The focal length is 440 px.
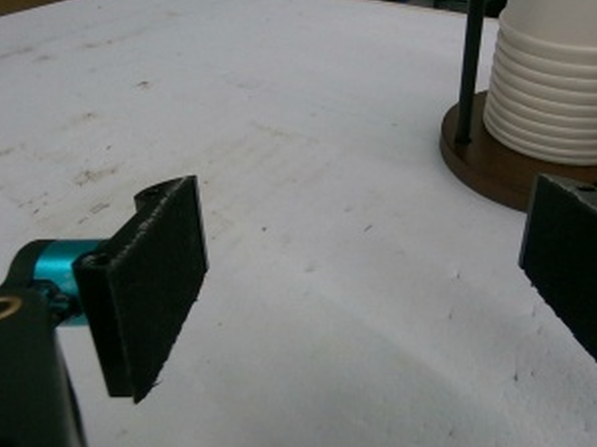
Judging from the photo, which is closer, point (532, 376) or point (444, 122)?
point (532, 376)

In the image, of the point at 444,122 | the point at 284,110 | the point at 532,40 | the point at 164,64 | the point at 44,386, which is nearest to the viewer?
the point at 44,386

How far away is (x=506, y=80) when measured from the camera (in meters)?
0.18

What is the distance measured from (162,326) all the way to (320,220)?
0.359 feet

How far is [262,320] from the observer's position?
15.4cm

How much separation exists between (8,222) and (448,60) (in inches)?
11.29

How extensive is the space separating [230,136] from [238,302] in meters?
0.12

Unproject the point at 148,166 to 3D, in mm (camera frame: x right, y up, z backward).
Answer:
(-79, 30, -236)

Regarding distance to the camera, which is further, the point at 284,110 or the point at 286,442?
the point at 284,110

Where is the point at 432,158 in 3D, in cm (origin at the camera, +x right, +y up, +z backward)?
(6.8, 3.3, -21.7)

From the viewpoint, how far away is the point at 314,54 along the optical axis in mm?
337

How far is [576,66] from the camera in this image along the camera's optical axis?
0.520 ft

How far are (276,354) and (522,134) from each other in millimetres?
142

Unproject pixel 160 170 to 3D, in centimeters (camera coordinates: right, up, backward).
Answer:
(-7.1, 2.8, -23.2)

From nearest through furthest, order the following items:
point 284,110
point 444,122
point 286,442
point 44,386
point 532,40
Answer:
point 44,386 → point 286,442 → point 532,40 → point 444,122 → point 284,110

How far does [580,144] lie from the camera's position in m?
0.17

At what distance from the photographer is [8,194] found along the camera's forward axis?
0.23 m

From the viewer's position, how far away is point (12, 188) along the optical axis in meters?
0.23

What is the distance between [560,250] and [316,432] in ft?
0.27

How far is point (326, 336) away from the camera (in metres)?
0.15

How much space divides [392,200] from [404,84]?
4.87 inches

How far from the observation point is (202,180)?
222 millimetres

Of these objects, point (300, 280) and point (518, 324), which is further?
point (300, 280)
